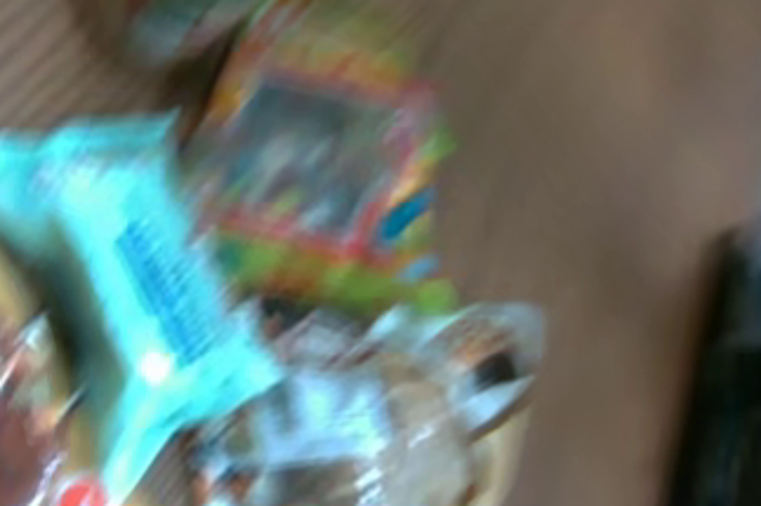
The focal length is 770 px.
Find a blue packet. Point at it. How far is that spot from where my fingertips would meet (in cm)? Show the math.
Where the fingertips would meet: pixel (310, 446), depth: about 9.5 cm
Blue packet: pixel (71, 189), depth: about 25.5 cm
Ahead = object depth - fingertip depth = 25.5 - 9.5 = 16.0 cm
Right of the fingertips: about -8.1 cm
Down from the fingertips: about -2.9 cm
Total distance = sqrt(ahead^2 + right^2 + down^2) = sqrt(16.0^2 + (-8.1)^2 + (-2.9)^2) = 18.2 cm
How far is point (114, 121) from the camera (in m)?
0.321
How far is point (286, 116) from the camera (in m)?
0.325
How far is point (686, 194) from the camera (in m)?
0.620
